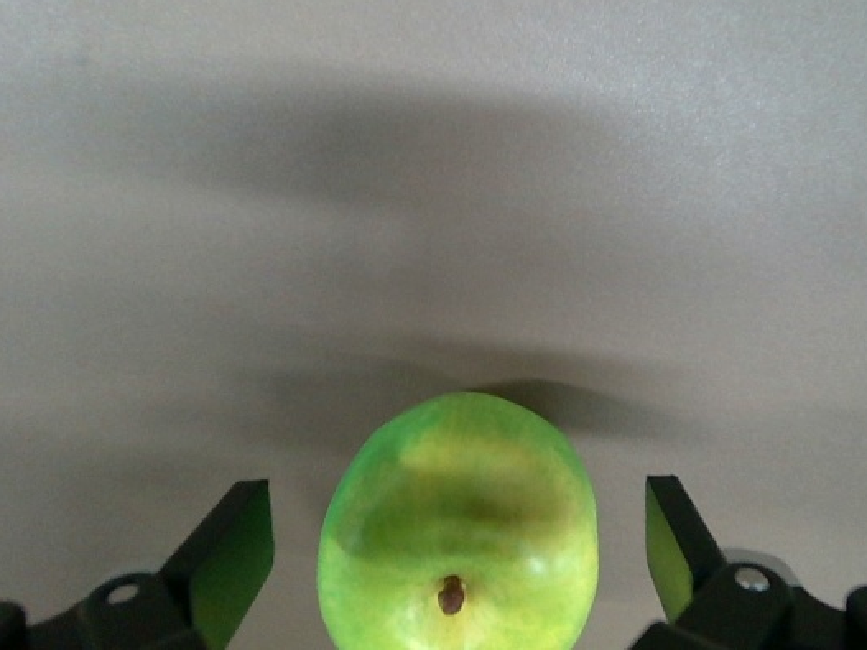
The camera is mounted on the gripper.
Robot: what's my move to the apple in my own frame, on all axes? right: 1 millimetre / down: 11 millimetres / back: 6 millimetres
